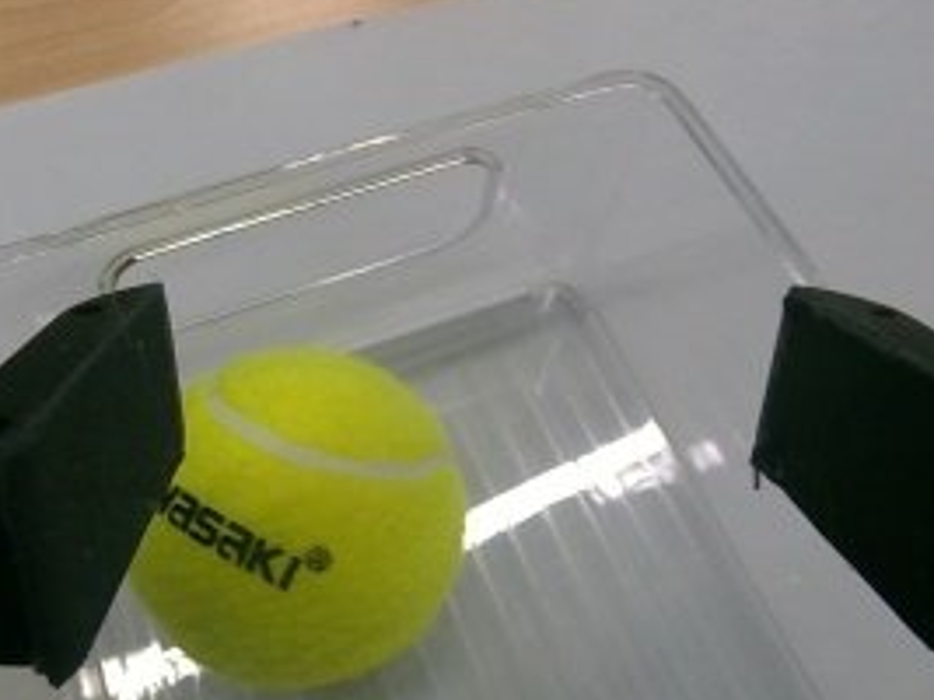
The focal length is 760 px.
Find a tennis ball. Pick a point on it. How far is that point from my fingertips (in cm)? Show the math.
Where the fingertips would meet: pixel (457, 362), depth ≈ 10.8 cm
Tennis ball: pixel (295, 561), depth ≈ 13.0 cm
Forward = object depth - fingertip depth = 13.0 - 10.8 = 2.2 cm
Right of the fingertips ≈ -2.7 cm
Down from the fingertips ≈ 3.3 cm
Distance = √(forward² + right² + down²) = √(2.2² + (-2.7)² + 3.3²) = 4.8 cm
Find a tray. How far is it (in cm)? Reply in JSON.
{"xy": [533, 246], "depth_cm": 22.6}
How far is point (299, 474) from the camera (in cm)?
13.2
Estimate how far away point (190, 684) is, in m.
0.168
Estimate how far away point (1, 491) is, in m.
0.068
